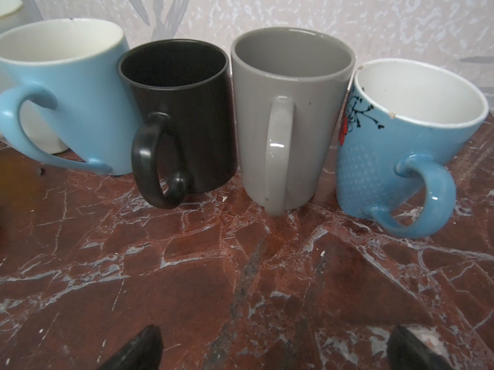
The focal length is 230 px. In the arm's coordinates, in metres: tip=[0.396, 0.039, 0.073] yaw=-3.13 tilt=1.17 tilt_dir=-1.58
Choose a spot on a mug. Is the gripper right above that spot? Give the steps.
Mug: pixel (292, 65)
Where the gripper would land: (263, 363)
Offset right in the image ≈ 0.017 m
Offset up in the image ≈ 0.174 m
Image right, in the arm's axes = (cos(yaw), sin(yaw)) = (cos(-3.13), sin(-3.13)) = (-1.000, -0.012)
Image up, in the arm's axes = (-sin(yaw), cos(yaw)) = (0.012, -1.000)
Move = offset right × image right + offset up × image up = 0.017 × (-1.000, -0.012) + 0.174 × (0.012, -1.000) = (-0.015, -0.174) m
New position = tip + move = (0.396, 0.039) + (-0.015, -0.174) = (0.381, -0.135) m
Distance to move = √((-0.015)² + (-0.174)²) = 0.175 m
Lined up (within 0.02 m)? 0.175 ≥ 0.02, so no
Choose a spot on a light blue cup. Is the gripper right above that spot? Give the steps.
Light blue cup: pixel (416, 111)
Where the gripper would land: (263, 363)
Offset right in the image ≈ 0.117 m
Offset up in the image ≈ 0.147 m
Image right, in the arm's axes = (cos(yaw), sin(yaw)) = (cos(-3.13), sin(-3.13)) = (-1.000, -0.012)
Image up, in the arm's axes = (-sin(yaw), cos(yaw)) = (0.012, -1.000)
Move = offset right × image right + offset up × image up = 0.117 × (-1.000, -0.012) + 0.147 × (0.012, -1.000) = (-0.115, -0.148) m
New position = tip + move = (0.396, 0.039) + (-0.115, -0.148) = (0.281, -0.109) m
Distance to move = √((-0.115)² + (-0.148)²) = 0.187 m
Lined up (within 0.02 m)? 0.187 ≥ 0.02, so no
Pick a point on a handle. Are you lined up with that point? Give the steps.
Handle: pixel (33, 92)
Where the gripper would land: (263, 363)
Offset right in the image ≈ -0.150 m
Offset up in the image ≈ 0.124 m
Image right, in the arm's axes = (cos(yaw), sin(yaw)) = (cos(-3.13), sin(-3.13)) = (-1.000, -0.012)
Image up, in the arm's axes = (-sin(yaw), cos(yaw)) = (0.012, -1.000)
Move = offset right × image right + offset up × image up = -0.150 × (-1.000, -0.012) + 0.124 × (0.012, -1.000) = (0.151, -0.122) m
New position = tip + move = (0.396, 0.039) + (0.151, -0.122) = (0.547, -0.083) m
Distance to move = √(0.151² + (-0.122)²) = 0.194 m
Lined up (within 0.02 m)? 0.194 ≥ 0.02, so no
